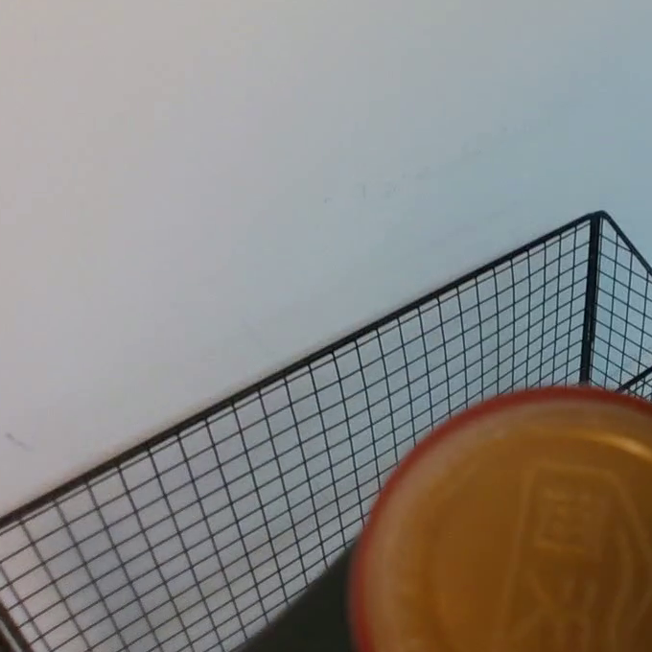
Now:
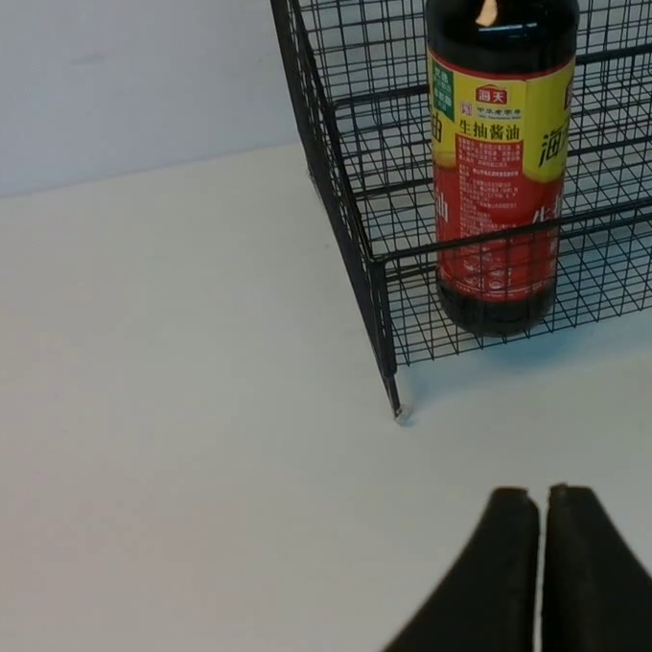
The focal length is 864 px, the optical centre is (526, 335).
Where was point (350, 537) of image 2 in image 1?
out of view
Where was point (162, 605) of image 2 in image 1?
out of view
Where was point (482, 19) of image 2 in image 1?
out of view
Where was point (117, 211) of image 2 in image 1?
out of view
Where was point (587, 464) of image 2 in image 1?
out of view
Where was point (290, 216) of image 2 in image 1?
out of view
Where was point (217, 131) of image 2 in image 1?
out of view
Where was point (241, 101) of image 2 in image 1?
out of view
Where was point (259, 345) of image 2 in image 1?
out of view
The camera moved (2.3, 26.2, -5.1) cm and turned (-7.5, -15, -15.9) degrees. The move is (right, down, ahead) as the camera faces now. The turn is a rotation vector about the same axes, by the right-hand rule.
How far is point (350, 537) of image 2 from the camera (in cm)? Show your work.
Same point in image 1: out of view, so can't triangulate
Depth: about 41.4 cm
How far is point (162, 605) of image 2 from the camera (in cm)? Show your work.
Same point in image 1: out of view, so can't triangulate
Depth: about 38.6 cm
